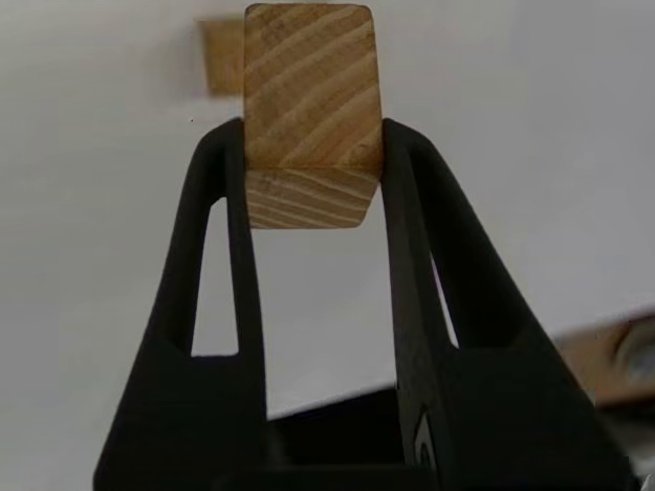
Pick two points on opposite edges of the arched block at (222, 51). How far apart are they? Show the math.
Physical size ≈ 3.7 cm
Edge pixels: (218, 18), (229, 98)
Size in pixels = √((229 - 218)² + (98 - 18)²) = 81 px
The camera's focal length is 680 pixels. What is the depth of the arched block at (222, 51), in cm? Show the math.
Distance = focal length × physical size / size in pixels = 680 × 3.7 / 81 = 31.1 cm
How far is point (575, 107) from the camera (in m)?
0.365
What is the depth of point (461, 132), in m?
0.357
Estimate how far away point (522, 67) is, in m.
0.352
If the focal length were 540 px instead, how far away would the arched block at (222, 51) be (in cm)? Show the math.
Distance = focal length × physical size / size in pixels = 540 × 3.7 / 81 = 24.7 cm
